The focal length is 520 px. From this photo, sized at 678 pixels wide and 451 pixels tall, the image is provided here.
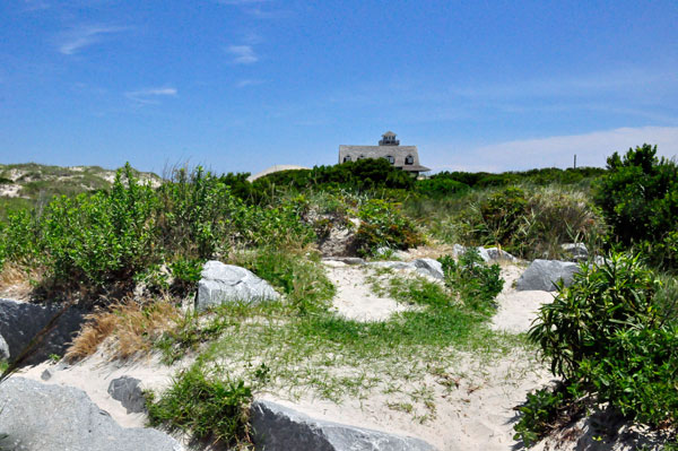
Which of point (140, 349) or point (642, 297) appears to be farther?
point (140, 349)

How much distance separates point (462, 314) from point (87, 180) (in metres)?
25.2

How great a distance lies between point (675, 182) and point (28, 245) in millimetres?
10906

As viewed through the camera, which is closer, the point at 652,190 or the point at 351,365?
the point at 351,365

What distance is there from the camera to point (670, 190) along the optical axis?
30.8 ft

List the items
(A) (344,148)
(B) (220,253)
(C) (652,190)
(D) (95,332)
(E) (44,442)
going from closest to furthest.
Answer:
(E) (44,442)
(D) (95,332)
(B) (220,253)
(C) (652,190)
(A) (344,148)

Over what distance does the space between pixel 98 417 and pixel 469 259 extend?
5.46m

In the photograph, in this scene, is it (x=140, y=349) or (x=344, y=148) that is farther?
(x=344, y=148)

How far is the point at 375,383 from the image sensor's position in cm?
473

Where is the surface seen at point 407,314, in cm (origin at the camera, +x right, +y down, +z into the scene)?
(86, 112, 659)

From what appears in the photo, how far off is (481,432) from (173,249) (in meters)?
5.04

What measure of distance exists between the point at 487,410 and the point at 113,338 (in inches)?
167

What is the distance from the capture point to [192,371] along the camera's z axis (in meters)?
4.76

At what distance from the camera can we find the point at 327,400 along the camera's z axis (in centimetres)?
448

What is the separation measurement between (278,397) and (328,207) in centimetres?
632

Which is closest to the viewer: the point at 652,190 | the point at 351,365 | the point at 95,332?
the point at 351,365

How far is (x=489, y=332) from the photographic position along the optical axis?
19.9 ft

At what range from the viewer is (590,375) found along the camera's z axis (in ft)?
12.9

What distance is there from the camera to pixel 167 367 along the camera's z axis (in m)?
5.19

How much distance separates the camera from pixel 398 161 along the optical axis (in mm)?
45219

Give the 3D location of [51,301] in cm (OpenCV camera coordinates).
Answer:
(-397, 104, 723)

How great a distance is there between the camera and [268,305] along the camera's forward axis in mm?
6328

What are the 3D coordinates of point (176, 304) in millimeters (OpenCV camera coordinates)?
(-2013, 982, 6500)
